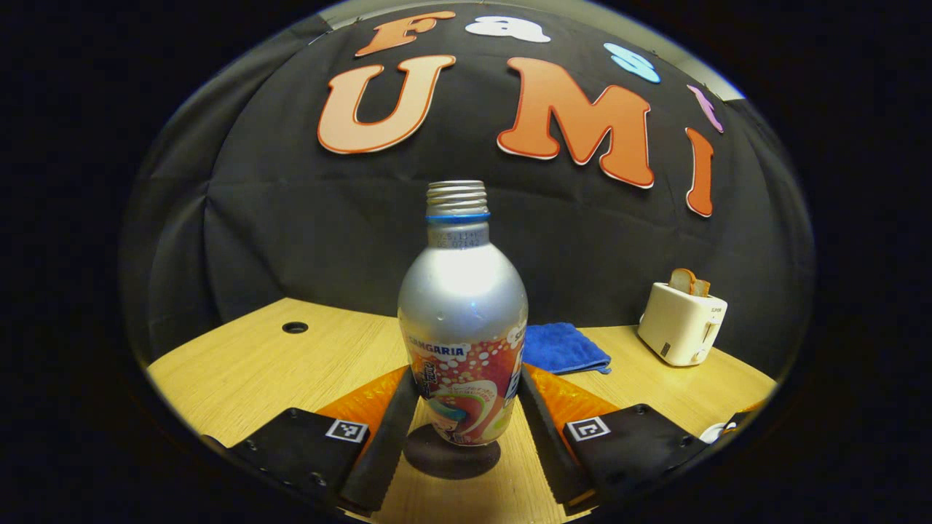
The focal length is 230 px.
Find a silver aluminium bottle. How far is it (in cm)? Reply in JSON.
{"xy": [461, 297], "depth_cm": 8.7}
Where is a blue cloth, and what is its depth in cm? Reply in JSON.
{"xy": [561, 351], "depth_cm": 33.7}
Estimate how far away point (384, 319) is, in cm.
43.9
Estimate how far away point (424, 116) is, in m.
0.329
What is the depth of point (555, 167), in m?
0.359
